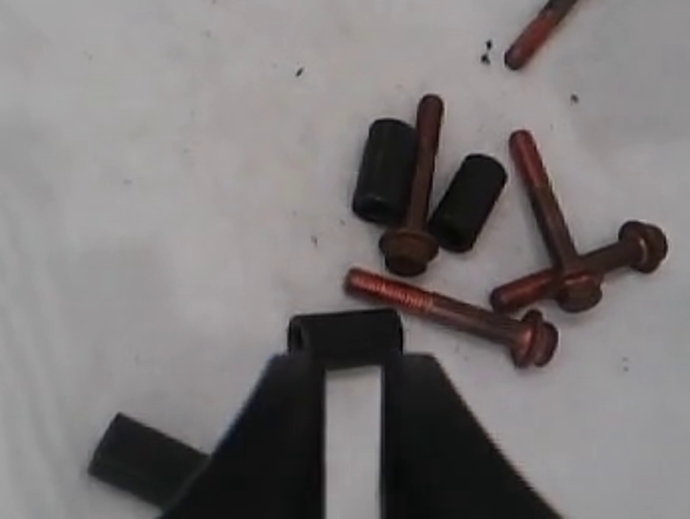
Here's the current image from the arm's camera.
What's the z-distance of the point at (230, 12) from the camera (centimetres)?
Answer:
34.9 cm
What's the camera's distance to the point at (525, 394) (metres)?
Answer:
0.336 m
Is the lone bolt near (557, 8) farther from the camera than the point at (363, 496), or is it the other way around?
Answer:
The lone bolt near (557, 8)
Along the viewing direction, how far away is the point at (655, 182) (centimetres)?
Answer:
38.9 cm
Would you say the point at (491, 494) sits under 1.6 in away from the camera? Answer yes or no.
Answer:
No
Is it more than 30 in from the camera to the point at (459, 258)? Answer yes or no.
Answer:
No
